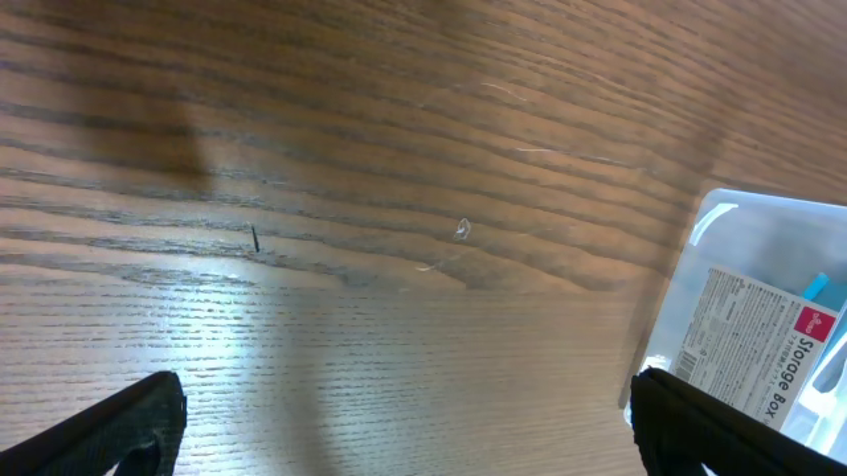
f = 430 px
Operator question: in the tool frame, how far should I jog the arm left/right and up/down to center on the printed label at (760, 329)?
16.4cm to the right; 5.9cm down
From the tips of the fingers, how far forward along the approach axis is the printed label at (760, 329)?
around 9.7cm
